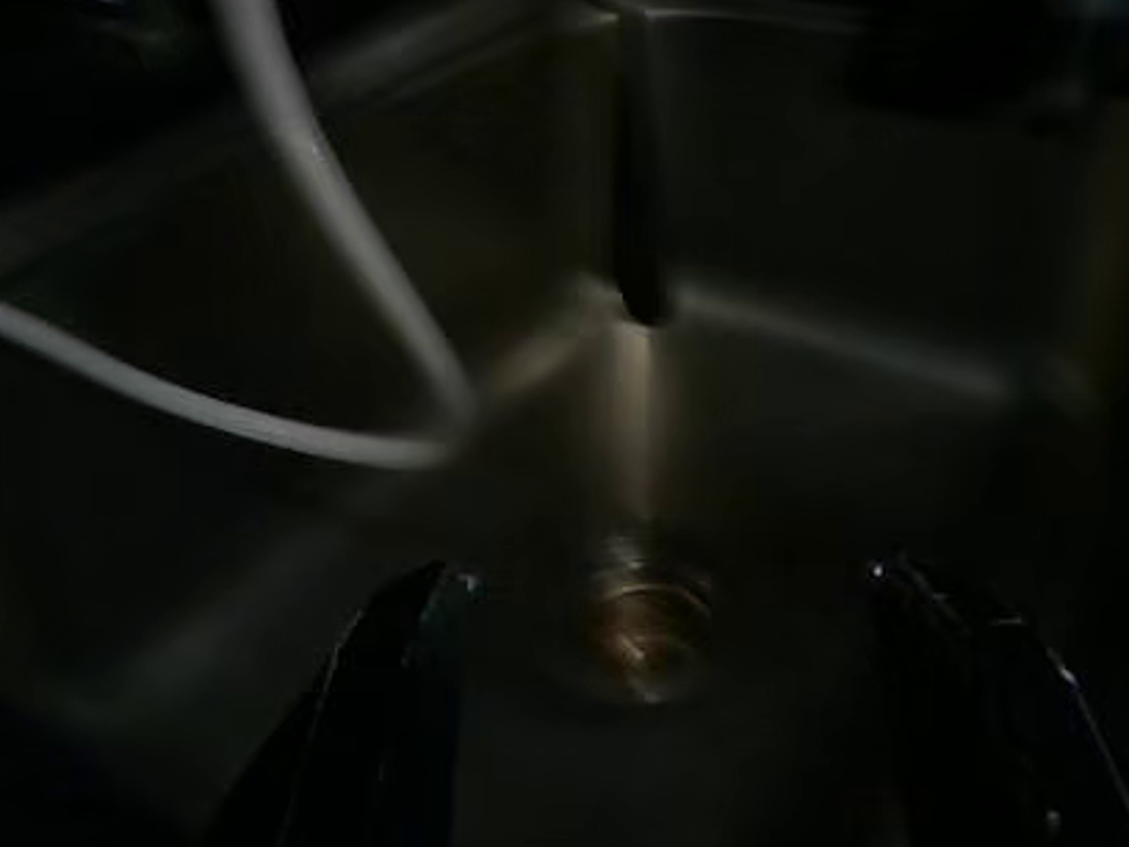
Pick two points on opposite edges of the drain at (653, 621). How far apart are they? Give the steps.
Physical size ≈ 5.8 cm
Opposite edges: (590, 621), (712, 621)
Apparent size = 712 − 590 = 122 px
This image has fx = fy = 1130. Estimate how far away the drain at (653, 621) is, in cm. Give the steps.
Depth = focal length × physical size ÷ apparent size = 1130 × 5.8 ÷ 122 = 53.7 cm
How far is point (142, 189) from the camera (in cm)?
44.1
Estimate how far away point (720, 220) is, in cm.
65.1
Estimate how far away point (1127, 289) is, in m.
0.54
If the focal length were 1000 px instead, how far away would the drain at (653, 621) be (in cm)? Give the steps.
Depth = focal length × physical size ÷ apparent size = 1000 × 5.8 ÷ 122 = 47.5 cm
